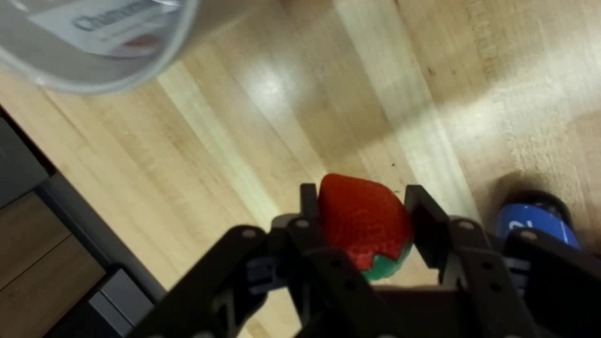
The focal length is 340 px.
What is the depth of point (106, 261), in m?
2.440
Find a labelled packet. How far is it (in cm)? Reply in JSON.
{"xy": [113, 28], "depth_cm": 12.4}
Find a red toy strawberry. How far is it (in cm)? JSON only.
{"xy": [359, 220], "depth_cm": 14.5}
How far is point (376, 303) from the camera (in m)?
0.078
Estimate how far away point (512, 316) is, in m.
0.074
